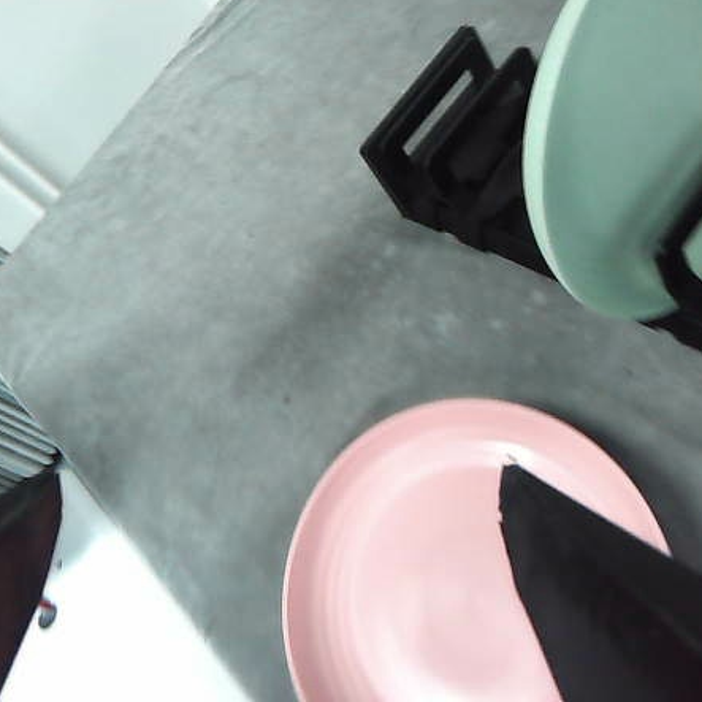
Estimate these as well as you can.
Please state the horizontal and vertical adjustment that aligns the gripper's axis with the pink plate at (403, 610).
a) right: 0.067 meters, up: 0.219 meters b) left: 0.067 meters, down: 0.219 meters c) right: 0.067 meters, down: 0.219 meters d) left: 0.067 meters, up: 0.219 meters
c
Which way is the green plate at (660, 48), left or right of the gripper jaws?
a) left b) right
b
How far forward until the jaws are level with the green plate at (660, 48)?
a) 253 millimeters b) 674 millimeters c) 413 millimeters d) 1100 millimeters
a
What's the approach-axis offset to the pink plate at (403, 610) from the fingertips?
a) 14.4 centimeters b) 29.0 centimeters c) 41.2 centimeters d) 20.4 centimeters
d
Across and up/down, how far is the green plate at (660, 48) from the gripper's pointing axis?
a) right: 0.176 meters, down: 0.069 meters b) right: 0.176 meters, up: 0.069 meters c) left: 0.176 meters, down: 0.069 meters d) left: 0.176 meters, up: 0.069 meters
b
